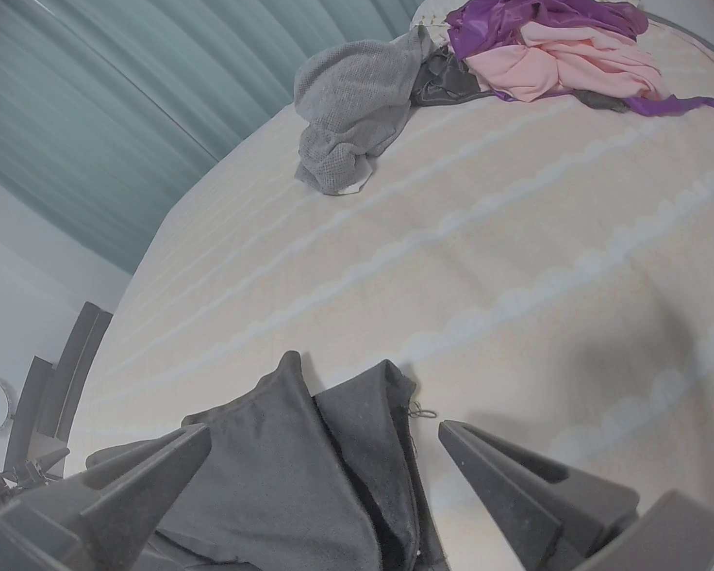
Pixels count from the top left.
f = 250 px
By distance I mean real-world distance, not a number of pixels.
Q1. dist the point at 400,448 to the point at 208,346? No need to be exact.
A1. Approx. 234 millimetres.

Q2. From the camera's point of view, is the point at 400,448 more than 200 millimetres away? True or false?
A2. False.

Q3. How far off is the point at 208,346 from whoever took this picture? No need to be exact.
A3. Approx. 247 millimetres.

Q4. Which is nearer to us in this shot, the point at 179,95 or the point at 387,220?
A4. The point at 387,220.

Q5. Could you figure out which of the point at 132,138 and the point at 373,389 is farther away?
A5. The point at 132,138.

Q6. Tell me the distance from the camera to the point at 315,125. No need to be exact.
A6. Approx. 242 millimetres.

